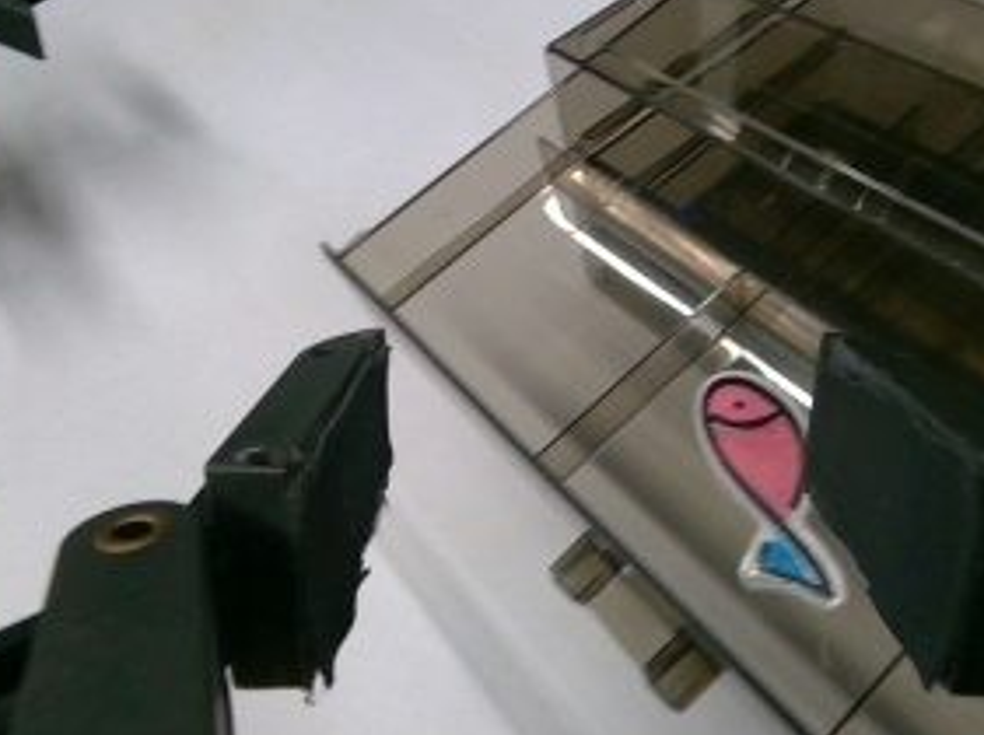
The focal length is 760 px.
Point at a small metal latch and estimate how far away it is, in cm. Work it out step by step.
Location: (593, 575)
Endpoints: (573, 548), (702, 691)
Size in the image = √((702 − 573)² + (691 − 548)²) = 193 px
Physical size ≈ 3.3 cm
Distance from the camera = focal length × physical size ÷ size in the image = 760 × 3.3 ÷ 193 = 13.0 cm
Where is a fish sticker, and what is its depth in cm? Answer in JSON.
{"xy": [751, 428], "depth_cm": 16.2}
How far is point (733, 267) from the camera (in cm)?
20.3
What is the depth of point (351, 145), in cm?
36.9
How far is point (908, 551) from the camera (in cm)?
7.7
